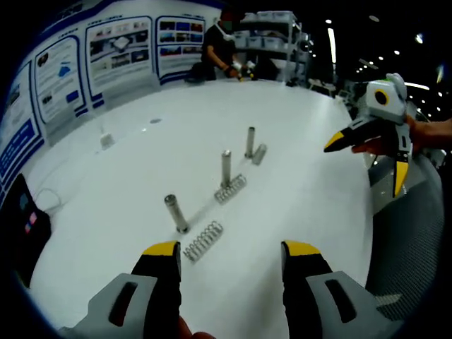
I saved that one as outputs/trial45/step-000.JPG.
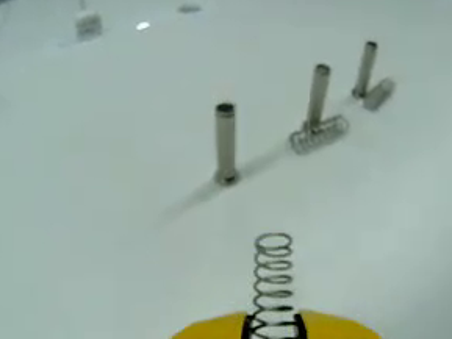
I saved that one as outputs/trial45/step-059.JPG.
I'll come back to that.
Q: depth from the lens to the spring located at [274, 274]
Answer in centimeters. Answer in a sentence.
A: The depth is 17.6 cm.
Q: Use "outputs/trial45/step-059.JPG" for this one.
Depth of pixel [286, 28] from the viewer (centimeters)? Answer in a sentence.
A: The camera is 43.5 cm from pixel [286, 28].
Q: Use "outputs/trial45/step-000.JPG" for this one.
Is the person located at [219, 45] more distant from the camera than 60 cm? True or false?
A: true
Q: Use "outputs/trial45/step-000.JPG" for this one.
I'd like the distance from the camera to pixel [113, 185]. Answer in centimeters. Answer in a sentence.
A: The camera is 20.9 cm from pixel [113, 185].
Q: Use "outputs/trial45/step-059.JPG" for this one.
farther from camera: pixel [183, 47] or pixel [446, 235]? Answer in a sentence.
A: I think pixel [183, 47].
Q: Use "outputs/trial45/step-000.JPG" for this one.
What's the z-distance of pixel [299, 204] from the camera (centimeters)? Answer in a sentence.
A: It's roughly 19.3 cm from the lens.
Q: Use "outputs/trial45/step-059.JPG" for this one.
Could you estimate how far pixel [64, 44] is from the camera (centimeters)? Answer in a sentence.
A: Pixel [64, 44] sits about 41.6 cm away.
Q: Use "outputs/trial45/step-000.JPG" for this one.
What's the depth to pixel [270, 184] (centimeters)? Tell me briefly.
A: Estimated at 22.3 cm.
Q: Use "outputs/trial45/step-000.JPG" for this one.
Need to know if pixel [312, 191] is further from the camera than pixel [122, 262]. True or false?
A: true
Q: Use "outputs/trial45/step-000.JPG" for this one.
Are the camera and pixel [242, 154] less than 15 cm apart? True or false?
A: false
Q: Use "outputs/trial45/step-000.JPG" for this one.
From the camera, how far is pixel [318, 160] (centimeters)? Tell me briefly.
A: Maybe 27.6 cm.
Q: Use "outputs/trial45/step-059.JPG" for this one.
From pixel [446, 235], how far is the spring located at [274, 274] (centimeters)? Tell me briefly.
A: Just about 12.3 cm.
